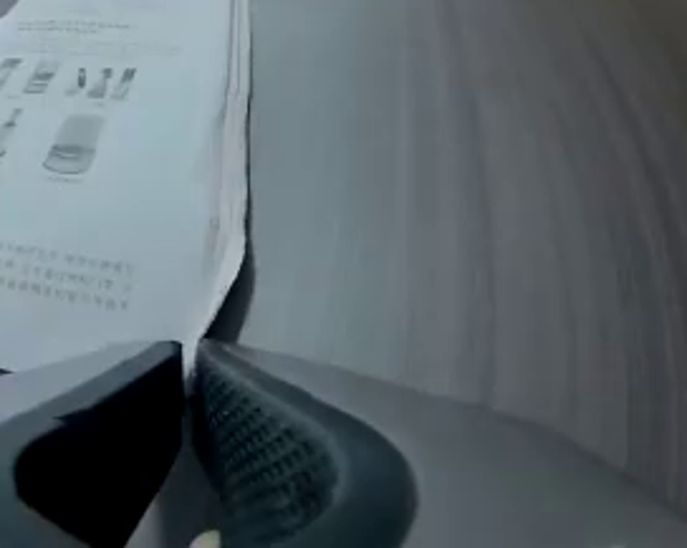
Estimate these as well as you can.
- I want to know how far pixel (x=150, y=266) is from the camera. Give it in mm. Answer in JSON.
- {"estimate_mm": 127}
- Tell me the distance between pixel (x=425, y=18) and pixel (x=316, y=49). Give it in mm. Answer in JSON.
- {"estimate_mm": 73}
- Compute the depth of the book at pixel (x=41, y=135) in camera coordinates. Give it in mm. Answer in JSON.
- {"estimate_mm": 135}
